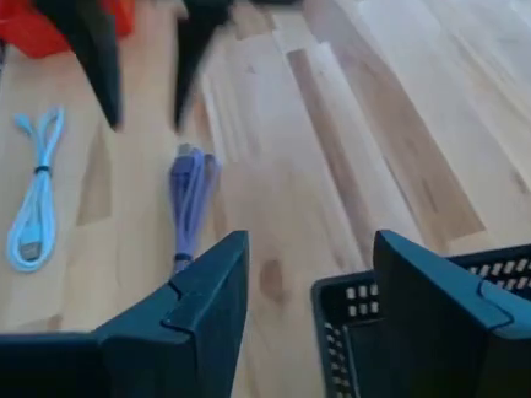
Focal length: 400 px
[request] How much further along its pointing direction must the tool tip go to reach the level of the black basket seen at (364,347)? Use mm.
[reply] ~99 mm
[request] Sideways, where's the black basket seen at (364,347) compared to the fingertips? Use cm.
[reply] right by 4.2 cm
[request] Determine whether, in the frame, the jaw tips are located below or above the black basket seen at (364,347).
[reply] above
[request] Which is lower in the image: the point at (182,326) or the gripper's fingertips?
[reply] the point at (182,326)
